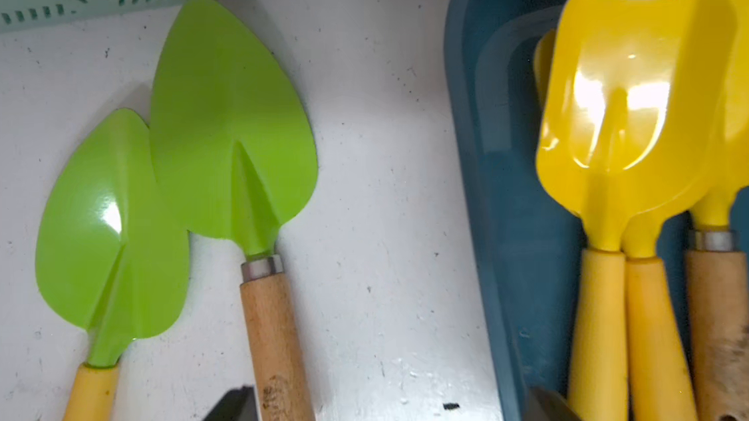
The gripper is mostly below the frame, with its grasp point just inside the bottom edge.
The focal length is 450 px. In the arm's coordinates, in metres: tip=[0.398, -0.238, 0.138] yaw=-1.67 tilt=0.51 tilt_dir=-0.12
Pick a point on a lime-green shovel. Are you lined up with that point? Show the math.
Lime-green shovel: pixel (232, 139)
Where the gripper would land: (385, 286)
Error right in the picture: about -0.071 m
Error up in the picture: about 0.066 m
Picture right, in the arm's axes = (cos(yaw), sin(yaw)) = (cos(-1.67), sin(-1.67)) = (-0.099, -0.995)
Picture up, in the arm's axes = (-sin(yaw), cos(yaw)) = (0.995, -0.099)
Move = error right * picture right + error up * picture up = -0.071 * (-0.099, -0.995) + 0.066 * (0.995, -0.099) = (0.073, 0.064) m
Goal = tip + move = (0.398, -0.238) + (0.073, 0.064) = (0.471, -0.174) m
Distance to move = sqrt(0.073^2 + 0.064^2) = 0.097 m
Lined up (within 0.02 m)? 0.097 >= 0.02, so no
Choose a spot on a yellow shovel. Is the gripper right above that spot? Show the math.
Yellow shovel: pixel (631, 125)
Where the gripper would land: (385, 286)
Error right in the picture: about 0.100 m
Error up in the picture: about 0.067 m
Picture right, in the arm's axes = (cos(yaw), sin(yaw)) = (cos(-1.67), sin(-1.67)) = (-0.099, -0.995)
Picture up, in the arm's axes = (-sin(yaw), cos(yaw)) = (0.995, -0.099)
Move = error right * picture right + error up * picture up = 0.100 * (-0.099, -0.995) + 0.067 * (0.995, -0.099) = (0.057, -0.106) m
Goal = tip + move = (0.398, -0.238) + (0.057, -0.106) = (0.455, -0.344) m
Distance to move = sqrt(0.057^2 + (-0.106)^2) = 0.120 m
Lined up (within 0.02 m)? 0.120 >= 0.02, so no
